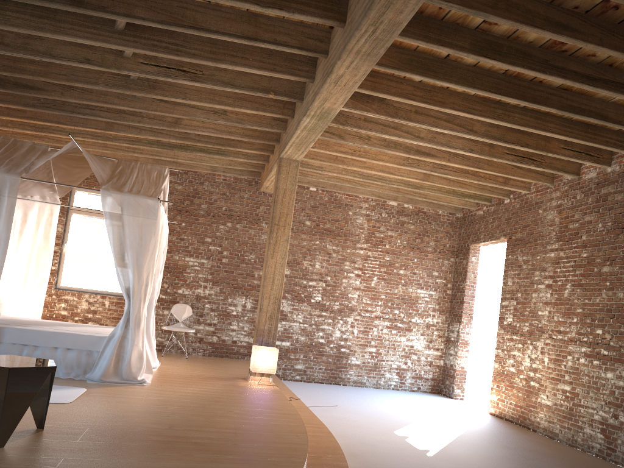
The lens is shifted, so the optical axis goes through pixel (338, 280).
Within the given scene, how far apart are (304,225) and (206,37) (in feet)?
17.2

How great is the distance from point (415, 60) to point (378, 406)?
5.26m

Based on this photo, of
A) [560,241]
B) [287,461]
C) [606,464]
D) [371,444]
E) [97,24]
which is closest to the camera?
[287,461]

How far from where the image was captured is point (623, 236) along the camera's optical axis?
6682 millimetres

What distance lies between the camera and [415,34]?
448 cm

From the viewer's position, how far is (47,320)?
7.13 m

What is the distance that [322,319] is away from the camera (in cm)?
1027

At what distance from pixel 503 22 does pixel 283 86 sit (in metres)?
2.66

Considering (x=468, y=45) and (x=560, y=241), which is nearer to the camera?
(x=468, y=45)

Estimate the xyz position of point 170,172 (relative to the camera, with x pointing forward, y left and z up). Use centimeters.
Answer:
(963, 302, 193)

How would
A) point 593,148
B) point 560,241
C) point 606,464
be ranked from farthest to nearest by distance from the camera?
point 560,241 → point 593,148 → point 606,464

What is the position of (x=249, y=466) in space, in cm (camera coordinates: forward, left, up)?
(349, 57, -121)

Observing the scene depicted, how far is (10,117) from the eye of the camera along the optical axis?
736 centimetres

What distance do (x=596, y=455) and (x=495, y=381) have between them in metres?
2.48

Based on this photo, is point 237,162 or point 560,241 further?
point 237,162

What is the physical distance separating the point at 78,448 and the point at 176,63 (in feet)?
13.2

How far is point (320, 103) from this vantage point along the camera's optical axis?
17.7 ft

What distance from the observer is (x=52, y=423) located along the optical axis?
3.96 m

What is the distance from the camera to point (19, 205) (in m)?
7.45

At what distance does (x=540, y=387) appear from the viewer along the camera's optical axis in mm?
7844

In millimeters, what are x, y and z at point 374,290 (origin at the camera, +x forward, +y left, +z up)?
(10561, -702, -206)

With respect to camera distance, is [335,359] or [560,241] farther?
[335,359]

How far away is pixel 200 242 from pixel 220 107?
3.76 meters
